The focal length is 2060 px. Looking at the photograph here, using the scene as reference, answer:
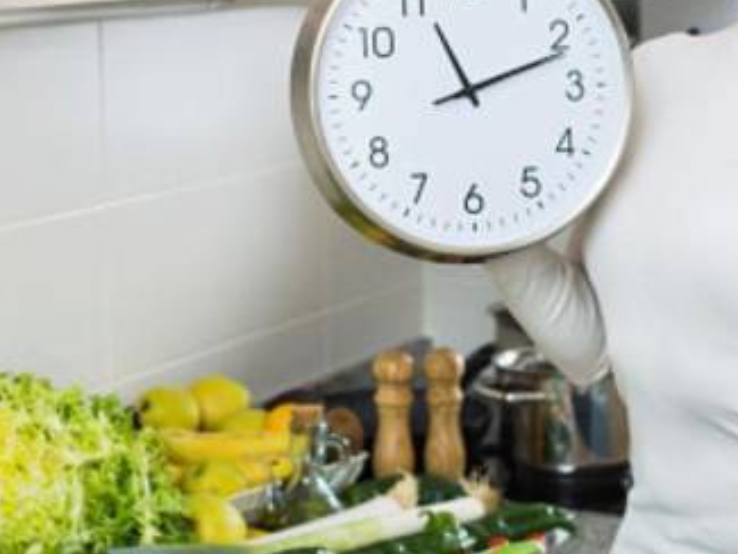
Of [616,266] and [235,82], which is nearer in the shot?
[616,266]

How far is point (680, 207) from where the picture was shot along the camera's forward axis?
5.36 feet

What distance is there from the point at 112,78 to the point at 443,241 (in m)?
0.93

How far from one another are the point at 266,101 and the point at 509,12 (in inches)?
44.8

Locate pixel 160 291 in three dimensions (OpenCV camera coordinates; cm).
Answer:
(-26, 2, 256)

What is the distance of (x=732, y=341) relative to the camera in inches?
63.4

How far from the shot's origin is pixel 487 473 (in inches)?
98.7

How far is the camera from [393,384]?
2.50 meters

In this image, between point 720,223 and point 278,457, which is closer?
point 720,223

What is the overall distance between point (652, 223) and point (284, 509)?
0.79 m

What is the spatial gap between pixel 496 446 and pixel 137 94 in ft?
2.15

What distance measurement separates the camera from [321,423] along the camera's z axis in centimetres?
234

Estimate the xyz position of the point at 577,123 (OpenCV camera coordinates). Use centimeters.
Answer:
(17, -12, 165)

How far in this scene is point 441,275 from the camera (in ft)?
10.5

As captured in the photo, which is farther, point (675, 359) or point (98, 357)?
point (98, 357)

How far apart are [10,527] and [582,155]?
0.74m

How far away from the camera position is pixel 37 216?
7.65 feet

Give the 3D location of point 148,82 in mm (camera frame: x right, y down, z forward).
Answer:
(-268, -236, 2503)

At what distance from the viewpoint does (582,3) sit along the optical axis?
1654mm

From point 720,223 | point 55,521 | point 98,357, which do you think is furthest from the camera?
point 98,357

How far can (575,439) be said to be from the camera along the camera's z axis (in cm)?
251

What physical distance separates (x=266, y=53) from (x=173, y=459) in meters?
0.63

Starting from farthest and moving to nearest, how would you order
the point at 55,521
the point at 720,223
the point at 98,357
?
the point at 98,357 → the point at 55,521 → the point at 720,223
